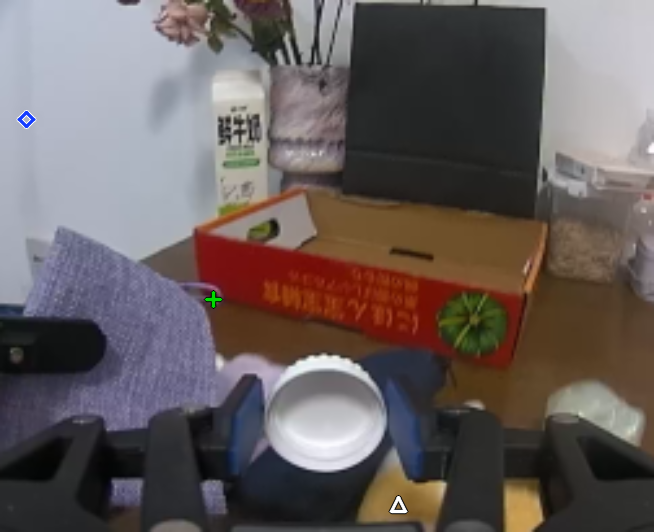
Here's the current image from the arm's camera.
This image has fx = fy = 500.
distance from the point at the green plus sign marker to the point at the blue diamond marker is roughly 93.9 cm
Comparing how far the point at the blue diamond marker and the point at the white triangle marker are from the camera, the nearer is the point at the white triangle marker.
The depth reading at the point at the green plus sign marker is 51.2 cm.
